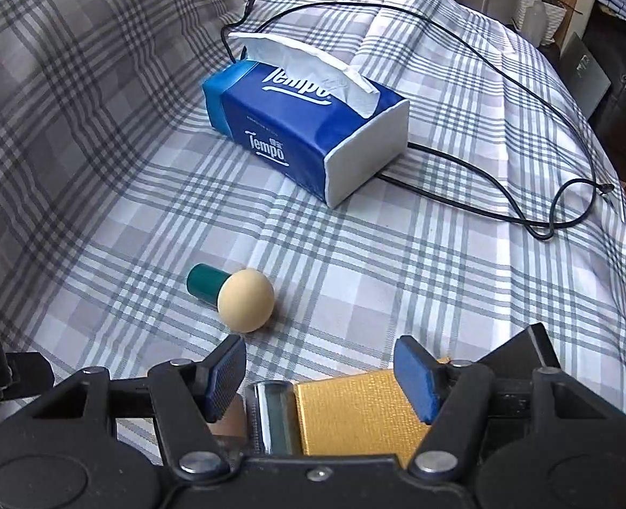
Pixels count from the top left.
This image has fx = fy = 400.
In this image, point (548,105) is behind point (574,373) by roughly 18.4 cm.
Looking at point (575,123) and point (449,148), what sits nearer the lens is point (449,148).
Looking through the camera, point (241,309) is about 23.3 cm away.
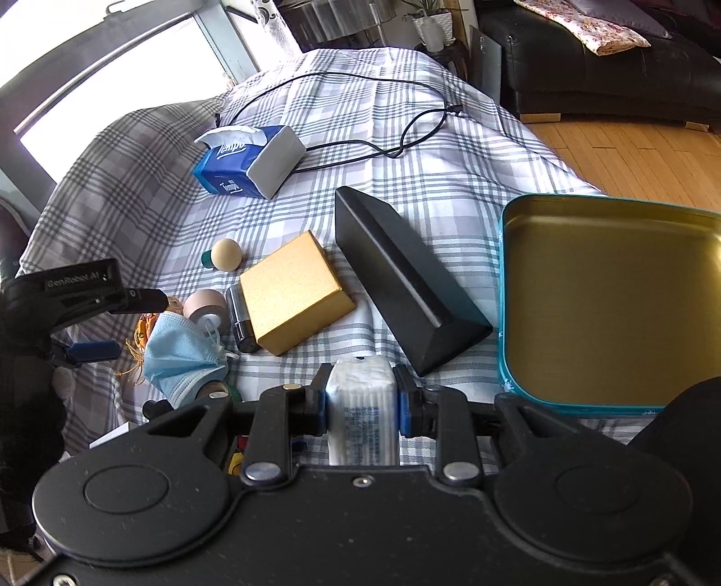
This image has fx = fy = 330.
Looking at point (231,303) and point (455,339), what sits nearer the lens is point (455,339).
Looking through the camera, point (171,225) is about 48.3 cm away.
